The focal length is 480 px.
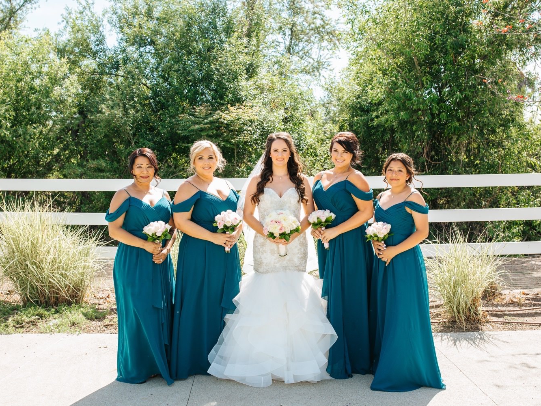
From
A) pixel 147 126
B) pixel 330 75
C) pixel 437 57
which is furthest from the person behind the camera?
pixel 330 75

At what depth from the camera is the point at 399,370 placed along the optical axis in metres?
3.85

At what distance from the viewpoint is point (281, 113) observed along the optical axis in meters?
14.6

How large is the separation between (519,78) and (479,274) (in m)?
8.38

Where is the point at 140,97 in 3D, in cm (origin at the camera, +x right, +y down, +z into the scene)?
(-419, -340, 1561)

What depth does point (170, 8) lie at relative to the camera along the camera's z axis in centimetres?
1619

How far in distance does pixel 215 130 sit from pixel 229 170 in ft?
4.18

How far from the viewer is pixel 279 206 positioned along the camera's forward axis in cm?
425

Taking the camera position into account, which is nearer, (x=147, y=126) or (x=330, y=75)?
(x=147, y=126)

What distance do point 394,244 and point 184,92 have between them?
1256 cm

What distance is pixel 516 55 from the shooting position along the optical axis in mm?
11432

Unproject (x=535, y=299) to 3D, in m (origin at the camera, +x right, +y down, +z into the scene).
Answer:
(3.52, 1.28, 6.36)

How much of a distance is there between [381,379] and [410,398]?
10.4 inches

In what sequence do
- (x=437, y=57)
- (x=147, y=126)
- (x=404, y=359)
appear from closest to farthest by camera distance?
(x=404, y=359) → (x=437, y=57) → (x=147, y=126)

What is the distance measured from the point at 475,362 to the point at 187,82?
13041 mm

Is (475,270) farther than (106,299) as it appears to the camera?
No

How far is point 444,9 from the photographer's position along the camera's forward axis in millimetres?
10840

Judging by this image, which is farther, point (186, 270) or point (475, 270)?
point (475, 270)

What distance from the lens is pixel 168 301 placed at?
4.20 m

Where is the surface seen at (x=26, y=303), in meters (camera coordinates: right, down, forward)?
(-2.96, 1.22, 5.90)

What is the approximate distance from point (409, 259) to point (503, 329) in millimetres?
2190

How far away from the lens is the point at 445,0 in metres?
10.8

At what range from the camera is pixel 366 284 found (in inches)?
166
